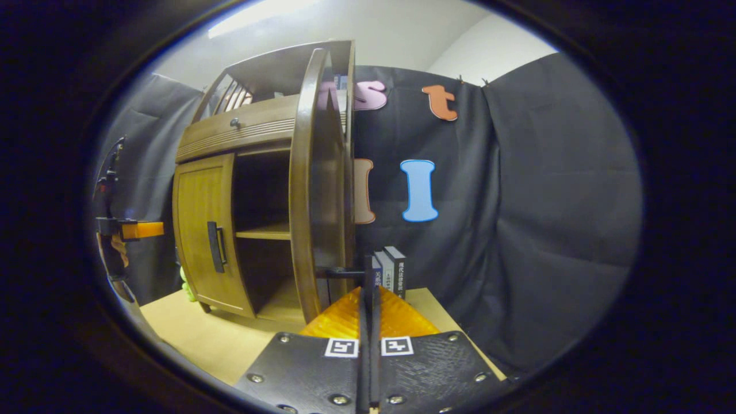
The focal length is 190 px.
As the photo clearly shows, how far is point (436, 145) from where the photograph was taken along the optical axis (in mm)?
750

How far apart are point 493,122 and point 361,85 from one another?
0.73 meters

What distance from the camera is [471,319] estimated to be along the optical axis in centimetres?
76.9

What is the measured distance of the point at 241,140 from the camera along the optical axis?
32.2 centimetres

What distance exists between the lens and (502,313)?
0.61 m

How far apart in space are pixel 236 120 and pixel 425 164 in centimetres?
71.8

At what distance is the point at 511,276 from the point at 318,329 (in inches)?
35.40

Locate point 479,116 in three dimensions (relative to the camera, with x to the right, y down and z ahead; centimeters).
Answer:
(59.7, -57.9, 73.1)

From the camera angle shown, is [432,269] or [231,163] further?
[432,269]

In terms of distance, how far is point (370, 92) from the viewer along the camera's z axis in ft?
2.36

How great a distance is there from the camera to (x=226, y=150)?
0.33 metres

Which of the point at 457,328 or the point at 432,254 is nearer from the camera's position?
the point at 457,328

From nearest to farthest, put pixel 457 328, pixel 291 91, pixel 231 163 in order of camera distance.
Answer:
pixel 231 163
pixel 457 328
pixel 291 91

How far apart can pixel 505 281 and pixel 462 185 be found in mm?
577

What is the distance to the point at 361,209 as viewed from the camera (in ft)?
2.46

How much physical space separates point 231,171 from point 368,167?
530 mm

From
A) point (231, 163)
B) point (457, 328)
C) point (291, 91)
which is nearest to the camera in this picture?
point (231, 163)

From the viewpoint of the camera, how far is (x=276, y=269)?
0.70 m

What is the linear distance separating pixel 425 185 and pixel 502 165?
432mm

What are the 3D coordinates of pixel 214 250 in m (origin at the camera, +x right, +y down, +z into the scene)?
(-0.360, 0.103, 0.308)

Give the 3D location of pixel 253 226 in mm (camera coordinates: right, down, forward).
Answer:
(-323, 49, 440)

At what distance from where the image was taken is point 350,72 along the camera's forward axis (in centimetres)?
37.5

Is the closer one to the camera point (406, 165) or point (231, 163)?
point (231, 163)
